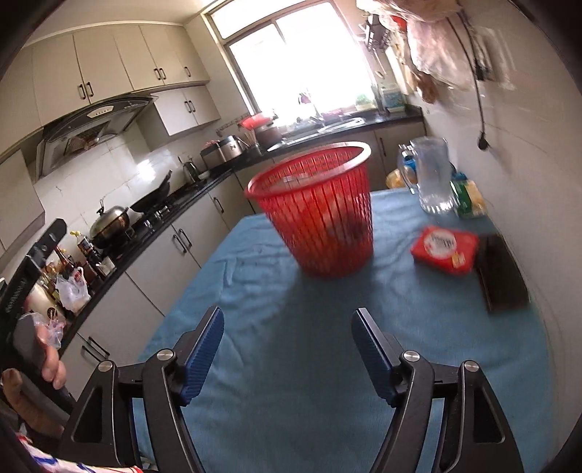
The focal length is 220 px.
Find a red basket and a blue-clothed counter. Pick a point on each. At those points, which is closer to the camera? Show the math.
Red basket: pixel (316, 211), depth ≈ 28.0 cm
Blue-clothed counter: pixel (291, 298), depth ≈ 37.3 cm
Comparison: 28.0 < 37.3
Closer: red basket
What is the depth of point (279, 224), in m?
0.324
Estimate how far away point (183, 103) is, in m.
1.439
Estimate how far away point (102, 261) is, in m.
0.786
